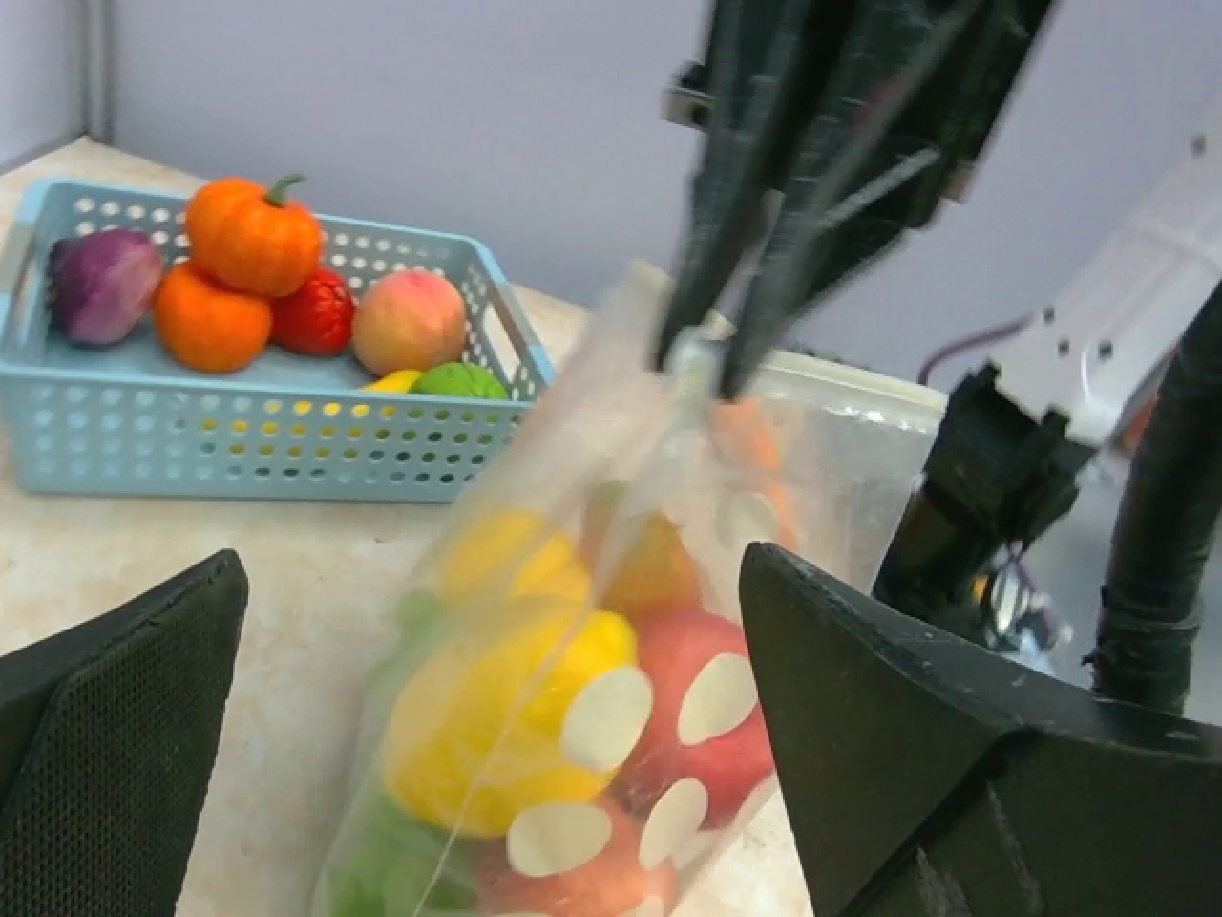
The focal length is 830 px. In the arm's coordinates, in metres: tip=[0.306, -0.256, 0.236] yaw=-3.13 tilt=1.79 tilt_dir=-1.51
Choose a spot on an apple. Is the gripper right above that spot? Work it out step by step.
Apple: at (564, 870)
Where the gripper would land: below the image
Gap right in the image ≈ 0.048 m
Gap up in the image ≈ 0.012 m
Image right, in the arm's axes = (cos(yaw), sin(yaw)) = (cos(-3.13), sin(-3.13)) = (-1.000, -0.012)
Image up, in the arm's axes = (-sin(yaw), cos(yaw)) = (0.012, -1.000)
Move = gap right × image right + gap up × image up = 0.048 × (-1.000, -0.012) + 0.012 × (0.012, -1.000) = (-0.048, -0.013) m
New position = tip + move = (0.306, -0.256) + (-0.048, -0.013) = (0.258, -0.269) m
Distance to move = √((-0.048)² + (-0.013)²) = 0.050 m
Lined up (within 0.02 m)? 0.050 ≥ 0.02, so no
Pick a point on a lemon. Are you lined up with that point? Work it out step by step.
Lemon: at (474, 763)
Where the gripper would land: below the image
Gap right in the image ≈ 0.015 m
Gap up in the image ≈ 0.026 m
Image right, in the arm's axes = (cos(yaw), sin(yaw)) = (cos(-3.13), sin(-3.13)) = (-1.000, -0.012)
Image up, in the arm's axes = (-sin(yaw), cos(yaw)) = (0.012, -1.000)
Move = gap right × image right + gap up × image up = 0.015 × (-1.000, -0.012) + 0.026 × (0.012, -1.000) = (-0.015, -0.026) m
New position = tip + move = (0.306, -0.256) + (-0.015, -0.026) = (0.291, -0.282) m
Distance to move = √((-0.015)² + (-0.026)²) = 0.030 m
Lined up (within 0.02 m)? 0.030 ≥ 0.02, so no
